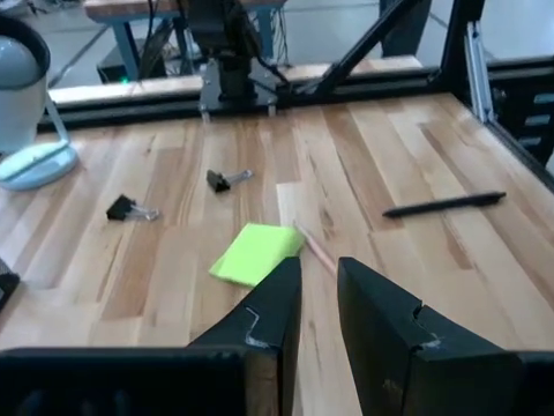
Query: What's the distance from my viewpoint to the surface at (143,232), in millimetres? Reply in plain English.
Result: The distance from the camera to the surface at (143,232) is 425 millimetres.
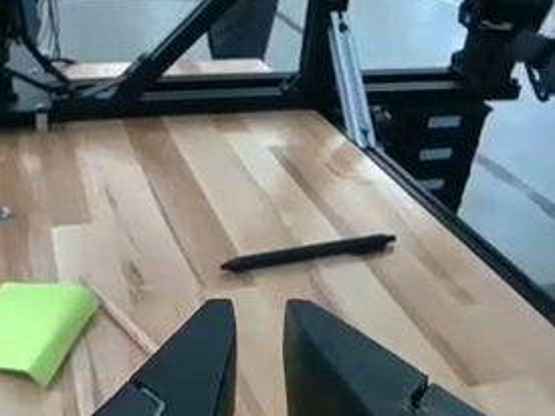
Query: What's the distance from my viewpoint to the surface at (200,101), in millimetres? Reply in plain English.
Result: The distance from the camera to the surface at (200,101) is 713 millimetres.
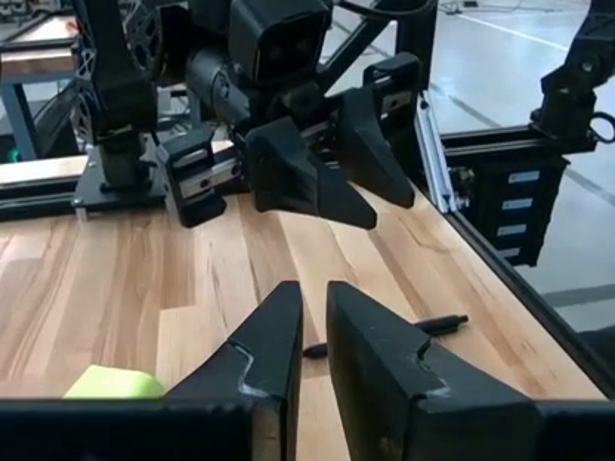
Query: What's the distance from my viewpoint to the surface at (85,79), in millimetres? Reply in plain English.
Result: The distance from the camera to the surface at (85,79) is 533 millimetres.
